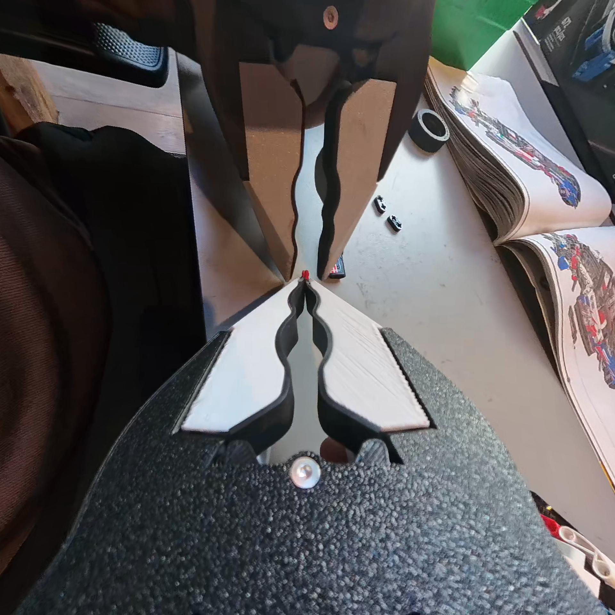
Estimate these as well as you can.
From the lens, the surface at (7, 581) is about 0.144 m away.
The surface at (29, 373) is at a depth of 0.129 m.
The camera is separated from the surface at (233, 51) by 0.094 m.
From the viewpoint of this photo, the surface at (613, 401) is 0.255 m away.
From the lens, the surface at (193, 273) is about 0.244 m away.
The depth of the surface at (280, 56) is 0.100 m.
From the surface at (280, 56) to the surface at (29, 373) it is 0.185 m.
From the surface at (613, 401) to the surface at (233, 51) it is 0.411 m.
